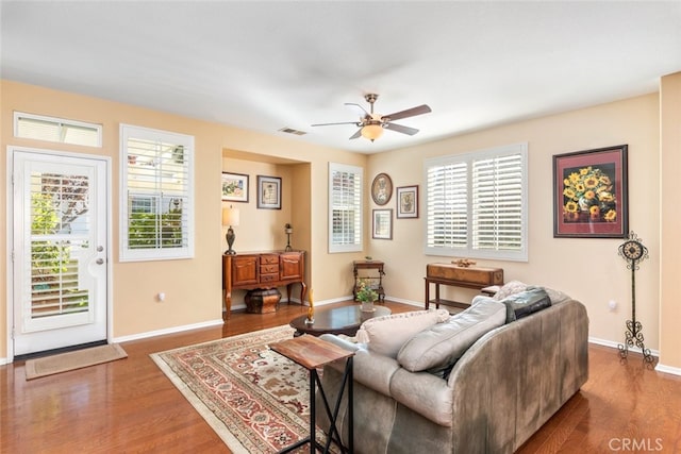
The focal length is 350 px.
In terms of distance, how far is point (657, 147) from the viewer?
3639 millimetres

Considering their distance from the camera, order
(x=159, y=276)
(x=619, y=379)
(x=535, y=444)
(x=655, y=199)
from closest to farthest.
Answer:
(x=535, y=444) < (x=619, y=379) < (x=655, y=199) < (x=159, y=276)

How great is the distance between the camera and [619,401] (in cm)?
265

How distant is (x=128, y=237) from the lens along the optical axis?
4090mm

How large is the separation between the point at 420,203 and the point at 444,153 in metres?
0.89

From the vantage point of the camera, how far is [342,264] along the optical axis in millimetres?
6375

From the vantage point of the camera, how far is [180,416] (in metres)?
2.48

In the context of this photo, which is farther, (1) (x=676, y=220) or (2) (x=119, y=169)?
(2) (x=119, y=169)

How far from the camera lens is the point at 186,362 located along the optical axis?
344cm

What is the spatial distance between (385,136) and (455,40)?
2.71 m

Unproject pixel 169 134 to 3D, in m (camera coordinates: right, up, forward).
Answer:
(-2.15, 1.17, 4.40)

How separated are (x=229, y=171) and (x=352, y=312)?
3.19 meters

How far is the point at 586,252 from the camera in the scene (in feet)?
13.5

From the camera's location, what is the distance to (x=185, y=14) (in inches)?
91.7

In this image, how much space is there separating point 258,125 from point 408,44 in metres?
2.74

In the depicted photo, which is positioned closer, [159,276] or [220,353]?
[220,353]

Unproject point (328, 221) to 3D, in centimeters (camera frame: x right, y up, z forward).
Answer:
(-22, 9, 615)

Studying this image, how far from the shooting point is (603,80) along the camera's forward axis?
3344 mm

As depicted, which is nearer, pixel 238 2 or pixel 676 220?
pixel 238 2

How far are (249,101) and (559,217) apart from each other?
13.0ft

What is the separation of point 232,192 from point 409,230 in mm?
3028

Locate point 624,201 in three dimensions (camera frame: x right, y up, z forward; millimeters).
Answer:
(3099, 279, 3818)

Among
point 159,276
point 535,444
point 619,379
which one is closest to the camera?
point 535,444
